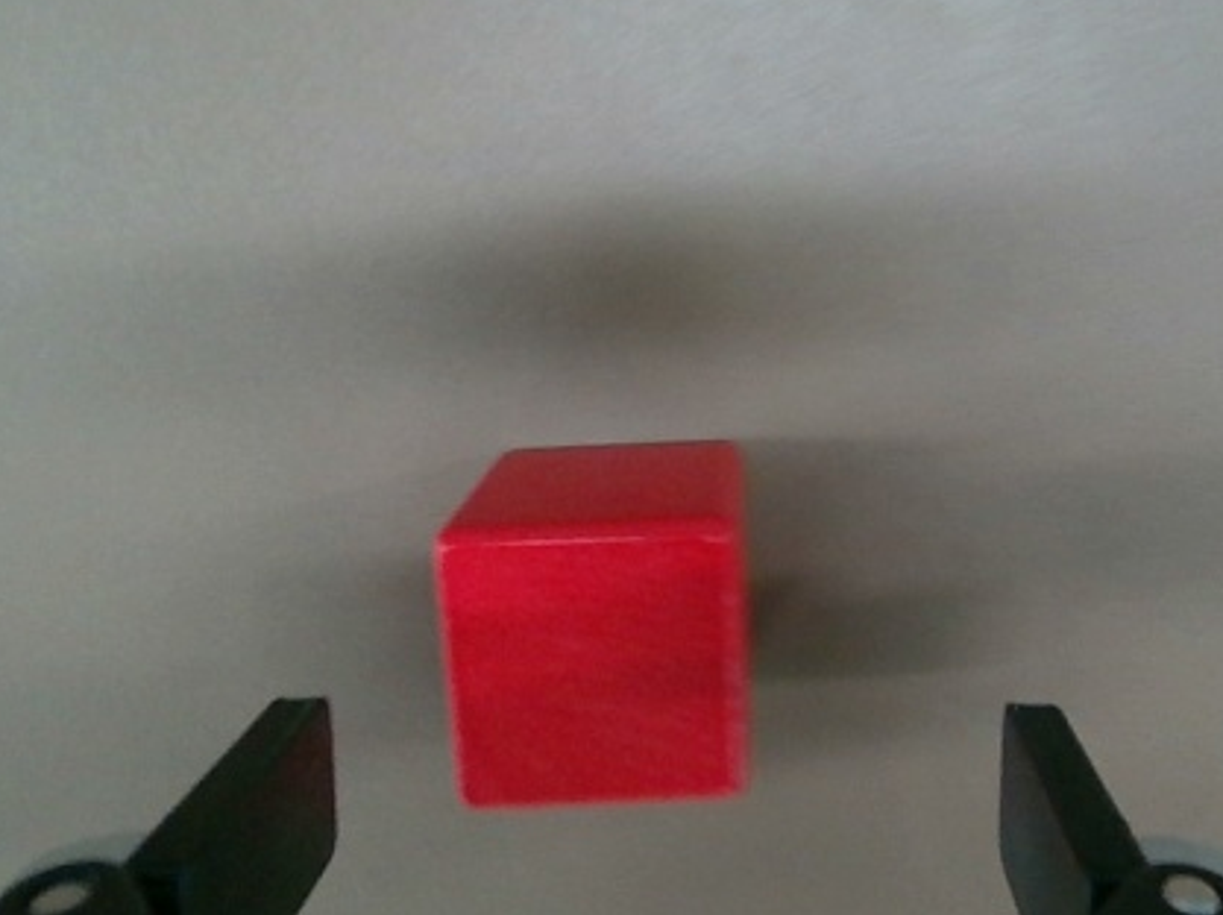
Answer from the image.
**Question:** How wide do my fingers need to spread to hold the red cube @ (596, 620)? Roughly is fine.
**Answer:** 52mm

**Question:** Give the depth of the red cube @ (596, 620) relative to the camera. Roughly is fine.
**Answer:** 193mm

